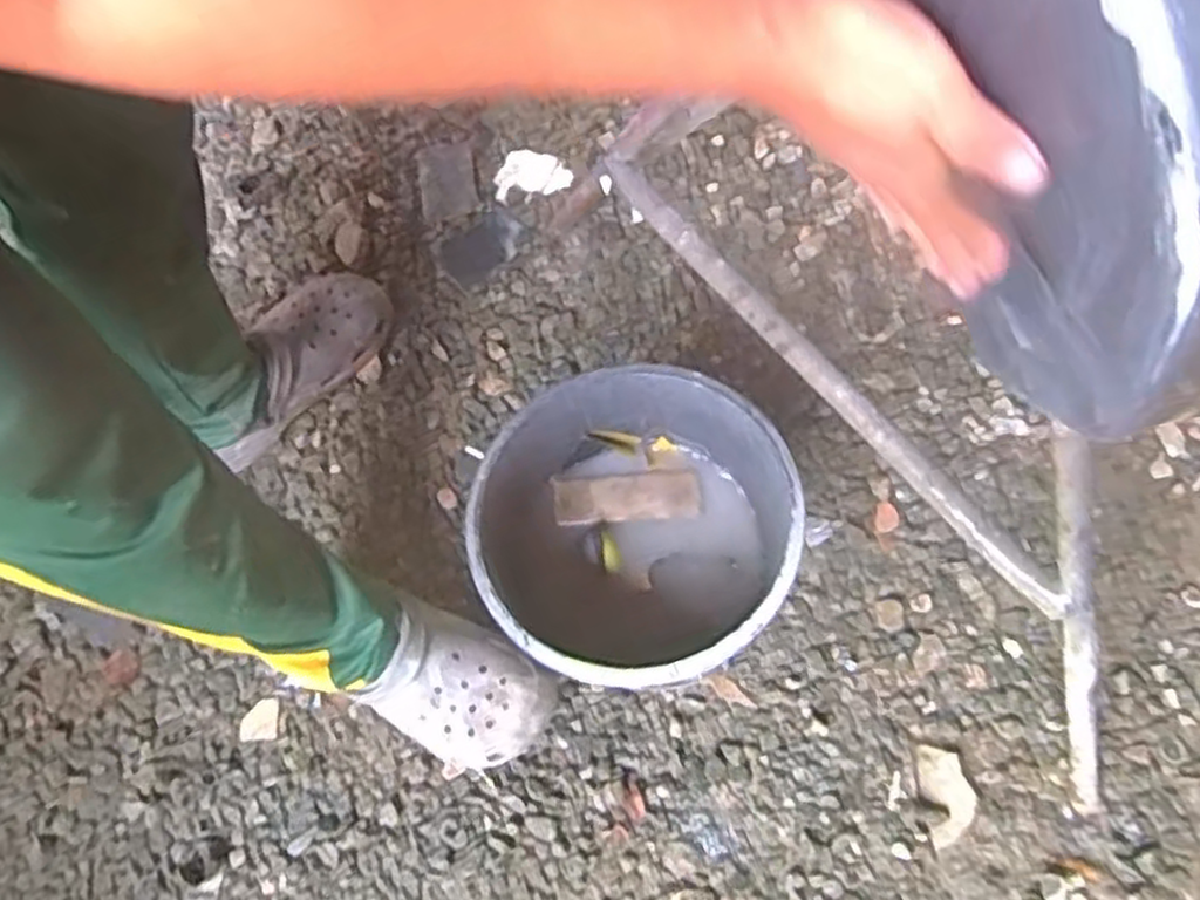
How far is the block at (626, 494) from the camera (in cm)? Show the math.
Opposite edges: (553, 502), (701, 493)
Physical span ≈ 14.3 cm
Span in the image = sqrt((701 - 553)^2 + (502 - 493)^2) = 148 px
Focal length ≈ 860 px
Distance from the camera = focal length * physical span / span in the image = 860 * 14.3 / 148 = 83.1 cm
